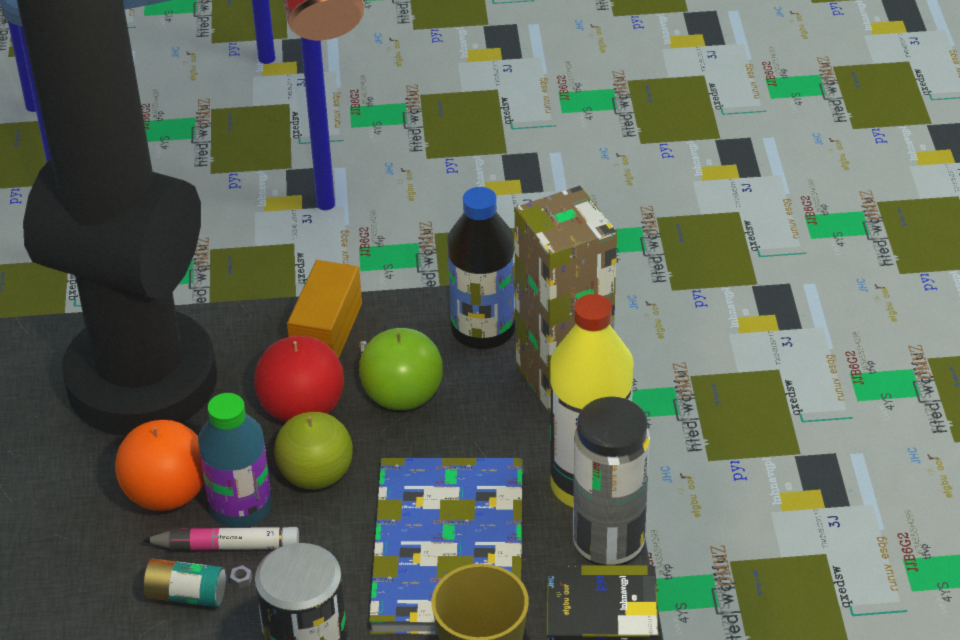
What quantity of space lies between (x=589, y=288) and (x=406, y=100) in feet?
5.41

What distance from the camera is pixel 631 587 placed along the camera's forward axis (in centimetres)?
179.1

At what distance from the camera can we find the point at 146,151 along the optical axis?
71.44 inches

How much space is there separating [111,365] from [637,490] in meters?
0.49

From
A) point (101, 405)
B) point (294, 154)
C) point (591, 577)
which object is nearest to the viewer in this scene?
point (591, 577)

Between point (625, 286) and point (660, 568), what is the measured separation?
52.4 cm

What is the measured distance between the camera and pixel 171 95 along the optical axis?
3513mm

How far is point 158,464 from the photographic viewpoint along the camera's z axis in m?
1.85

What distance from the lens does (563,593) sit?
70.41 inches

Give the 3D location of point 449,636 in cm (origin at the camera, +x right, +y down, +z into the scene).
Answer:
(-2.3, 24.2, 168.0)

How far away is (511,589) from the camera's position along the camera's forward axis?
5.642ft

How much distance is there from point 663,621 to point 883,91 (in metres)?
1.13

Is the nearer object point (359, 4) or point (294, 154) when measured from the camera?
point (359, 4)

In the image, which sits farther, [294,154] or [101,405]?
[294,154]

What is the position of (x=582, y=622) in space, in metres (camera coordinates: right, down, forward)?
(0.082, 0.243, 1.767)

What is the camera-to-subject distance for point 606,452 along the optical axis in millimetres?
1745

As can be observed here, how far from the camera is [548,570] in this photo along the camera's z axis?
1806 mm
